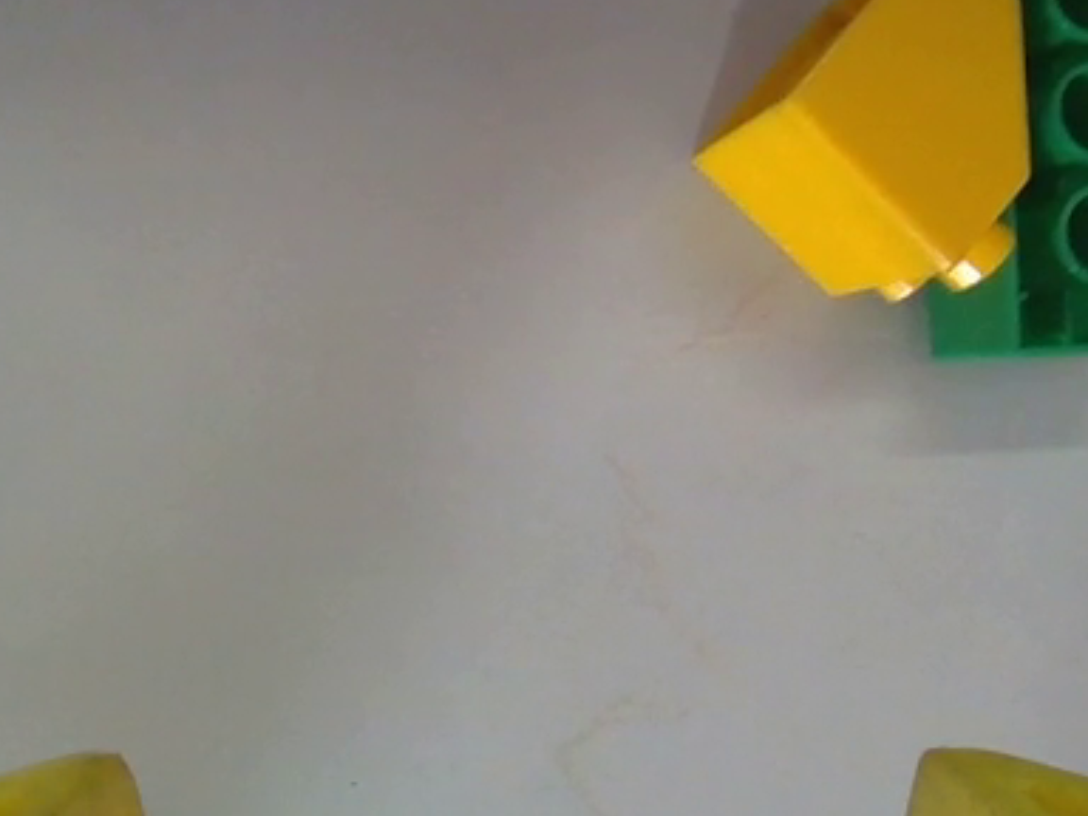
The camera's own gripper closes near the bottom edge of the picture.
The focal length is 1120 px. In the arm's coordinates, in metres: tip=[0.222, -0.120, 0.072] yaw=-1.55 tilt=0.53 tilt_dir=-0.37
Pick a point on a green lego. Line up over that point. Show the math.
Green lego: at (1086, 114)
Spot straight below the gripper: (431, 673)
Error right in the picture ≈ 0.087 m
Error up in the picture ≈ 0.073 m
Picture right, in the arm's axes = (cos(yaw), sin(yaw)) = (cos(-1.55), sin(-1.55)) = (0.021, -1.000)
Picture up, in the arm's axes = (-sin(yaw), cos(yaw)) = (1.000, 0.021)
Move = error right × picture right + error up × picture up = 0.087 × (0.021, -1.000) + 0.073 × (1.000, 0.021) = (0.075, -0.085) m
New position = tip + move = (0.222, -0.120) + (0.075, -0.085) = (0.297, -0.205) m
Length of the move = √(0.075² + (-0.085)²) = 0.113 m
Lined up to begin with (within 0.02 m)? 0.113 ≥ 0.02, so no
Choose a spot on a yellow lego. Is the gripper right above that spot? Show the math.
Yellow lego: at (865, 148)
Spot straight below the gripper: (431, 673)
Error right in the picture ≈ 0.046 m
Error up in the picture ≈ 0.064 m
Picture right, in the arm's axes = (cos(yaw), sin(yaw)) = (cos(-1.55), sin(-1.55)) = (0.021, -1.000)
Picture up, in the arm's axes = (-sin(yaw), cos(yaw)) = (1.000, 0.021)
Move = error right × picture right + error up × picture up = 0.046 × (0.021, -1.000) + 0.064 × (1.000, 0.021) = (0.065, -0.045) m
New position = tip + move = (0.222, -0.120) + (0.065, -0.045) = (0.287, -0.165) m
Length of the move = √(0.065² + (-0.045)²) = 0.079 m
Lined up (within 0.02 m)? 0.079 ≥ 0.02, so no
